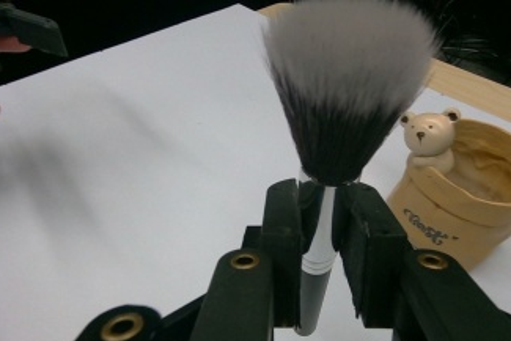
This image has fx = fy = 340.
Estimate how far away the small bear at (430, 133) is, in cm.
19.6
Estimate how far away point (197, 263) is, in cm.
25.4
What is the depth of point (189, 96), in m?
0.405
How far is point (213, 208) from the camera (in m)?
0.289
